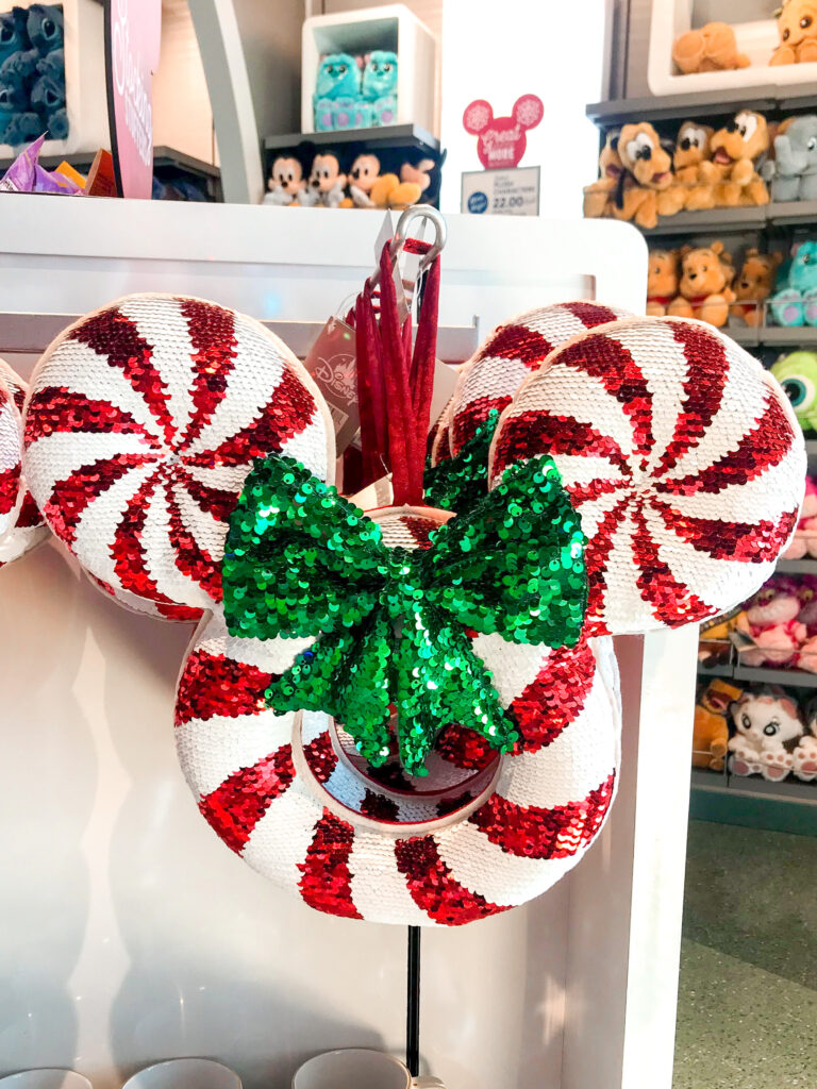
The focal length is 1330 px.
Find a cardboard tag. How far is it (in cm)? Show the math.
Position in the image: (336, 377)
Edges: (329, 319), (343, 452)
Size in pixels = √((343 − 329)² + (452 − 319)²) = 134 px
Actual size ≈ 9.0 cm
Distance = focal length × actual size / size in pixels = 1330 × 9.0 / 134 = 89.3 cm
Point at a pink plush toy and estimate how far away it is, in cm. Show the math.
Position in the image: (772, 624)
Edges: (765, 664), (782, 576)
Size in pixels = √((782 − 765)² + (664 − 576)²) = 90 px
Actual size ≈ 19.9 cm
Distance = focal length × actual size / size in pixels = 1330 × 19.9 / 90 = 294.1 cm
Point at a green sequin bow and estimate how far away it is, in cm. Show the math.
Position in the image: (402, 602)
Edges: (226, 599), (585, 602)
Size in pixels = √((585 − 226)² + (602 − 599)²) = 359 px
Actual size ≈ 19.8 cm
Distance = focal length × actual size / size in pixels = 1330 × 19.8 / 359 = 73.4 cm
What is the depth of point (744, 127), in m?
2.86
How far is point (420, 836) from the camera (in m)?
0.84
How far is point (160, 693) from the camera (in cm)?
107.1
